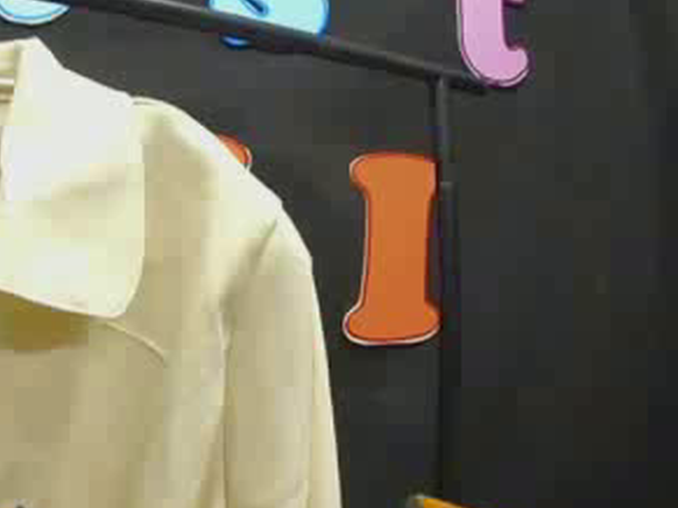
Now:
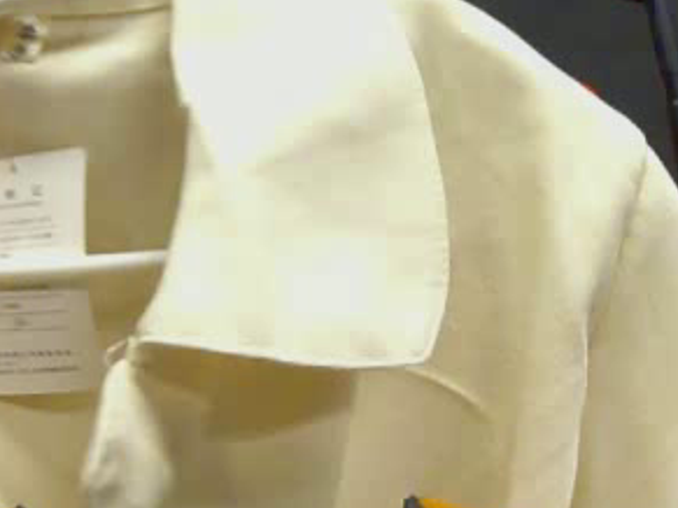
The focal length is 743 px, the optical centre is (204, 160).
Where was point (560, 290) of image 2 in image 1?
[206, 285]
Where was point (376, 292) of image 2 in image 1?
[86, 273]
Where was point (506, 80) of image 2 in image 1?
[200, 167]
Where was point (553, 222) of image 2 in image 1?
[209, 248]
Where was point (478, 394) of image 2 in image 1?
[163, 349]
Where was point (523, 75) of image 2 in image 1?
[210, 165]
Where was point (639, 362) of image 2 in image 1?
[261, 338]
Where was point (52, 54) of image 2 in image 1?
out of view
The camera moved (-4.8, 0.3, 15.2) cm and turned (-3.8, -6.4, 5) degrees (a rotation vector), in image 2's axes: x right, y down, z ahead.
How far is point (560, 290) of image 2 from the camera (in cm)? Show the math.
Same point in image 1: (206, 285)
Lens distortion: too large to triangulate
Depth ~ 16.7 cm
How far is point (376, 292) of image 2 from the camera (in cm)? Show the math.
Same point in image 1: (86, 273)
Lens distortion: too large to triangulate
Depth ~ 15.4 cm
